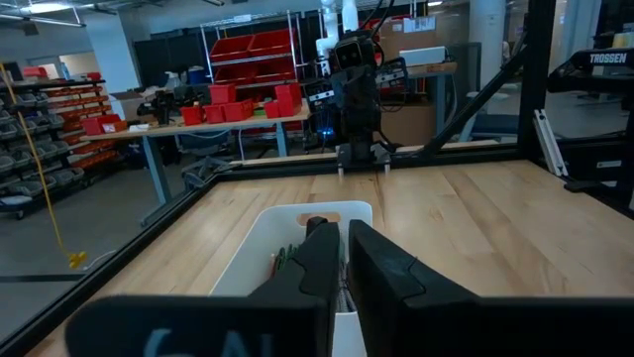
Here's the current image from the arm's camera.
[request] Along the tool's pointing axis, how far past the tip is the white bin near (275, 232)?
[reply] Roughly 28.6 centimetres ahead of the tips.
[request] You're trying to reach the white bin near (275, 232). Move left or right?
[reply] The answer is left.
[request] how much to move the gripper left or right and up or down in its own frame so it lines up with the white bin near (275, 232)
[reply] The gripper should go 7.0 centimetres left and 15.7 centimetres down.
